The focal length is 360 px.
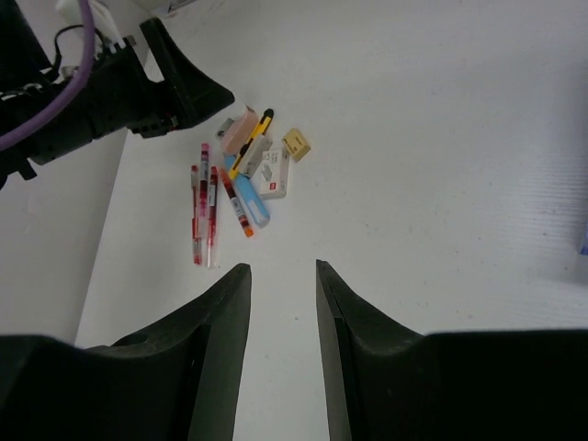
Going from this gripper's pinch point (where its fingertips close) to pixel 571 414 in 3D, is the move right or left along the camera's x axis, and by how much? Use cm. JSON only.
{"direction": "right", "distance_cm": 2.7}

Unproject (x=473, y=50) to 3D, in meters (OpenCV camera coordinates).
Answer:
(0.164, -0.160, 0.331)

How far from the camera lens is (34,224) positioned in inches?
24.27

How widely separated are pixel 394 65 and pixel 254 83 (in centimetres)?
20.6

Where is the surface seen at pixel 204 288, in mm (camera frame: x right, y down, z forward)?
(-120, 85, 475)

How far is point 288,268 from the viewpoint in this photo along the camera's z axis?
1.321 ft

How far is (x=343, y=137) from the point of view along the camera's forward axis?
0.40m

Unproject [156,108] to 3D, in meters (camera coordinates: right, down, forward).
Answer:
(-0.135, -0.111, 0.349)

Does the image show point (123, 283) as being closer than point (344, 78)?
No

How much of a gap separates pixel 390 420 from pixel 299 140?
1.281 ft

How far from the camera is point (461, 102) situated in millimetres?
328

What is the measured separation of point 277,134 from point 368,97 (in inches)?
4.88

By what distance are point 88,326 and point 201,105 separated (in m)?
0.47

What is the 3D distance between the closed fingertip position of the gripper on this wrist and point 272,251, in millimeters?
273

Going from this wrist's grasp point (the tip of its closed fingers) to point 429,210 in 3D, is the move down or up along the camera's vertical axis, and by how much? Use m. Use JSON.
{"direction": "up", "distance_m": 0.030}

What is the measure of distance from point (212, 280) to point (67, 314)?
1.251 feet

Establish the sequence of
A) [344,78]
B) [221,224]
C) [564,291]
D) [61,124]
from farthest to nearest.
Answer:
[221,224] > [344,78] > [61,124] > [564,291]

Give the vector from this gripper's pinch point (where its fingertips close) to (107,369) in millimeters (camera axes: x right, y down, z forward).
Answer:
(-17, -2, -106)

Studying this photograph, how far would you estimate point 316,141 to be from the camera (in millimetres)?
416

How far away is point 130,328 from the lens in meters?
0.55

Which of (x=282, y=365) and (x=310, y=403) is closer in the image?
(x=310, y=403)

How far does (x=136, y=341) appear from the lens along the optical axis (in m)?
0.07

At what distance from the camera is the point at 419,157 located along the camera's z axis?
0.34m

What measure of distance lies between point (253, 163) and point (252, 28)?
0.23 meters

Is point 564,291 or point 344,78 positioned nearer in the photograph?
point 564,291

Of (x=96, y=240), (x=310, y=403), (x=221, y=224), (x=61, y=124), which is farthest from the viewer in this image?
(x=96, y=240)

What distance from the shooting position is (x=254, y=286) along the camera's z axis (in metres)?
0.43
